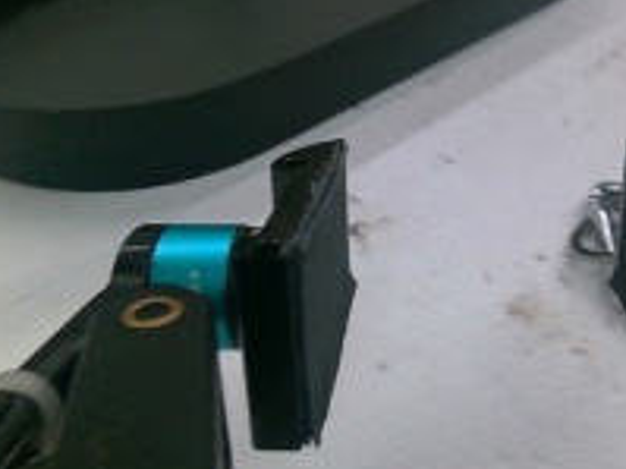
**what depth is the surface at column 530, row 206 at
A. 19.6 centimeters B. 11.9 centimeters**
A.

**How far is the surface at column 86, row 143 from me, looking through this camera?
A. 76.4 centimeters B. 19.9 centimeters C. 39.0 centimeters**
B.

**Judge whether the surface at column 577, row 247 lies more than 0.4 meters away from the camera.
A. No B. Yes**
A.

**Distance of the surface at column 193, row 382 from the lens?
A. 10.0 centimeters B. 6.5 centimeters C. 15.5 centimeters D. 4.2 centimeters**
B.

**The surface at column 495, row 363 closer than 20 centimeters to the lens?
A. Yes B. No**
A.

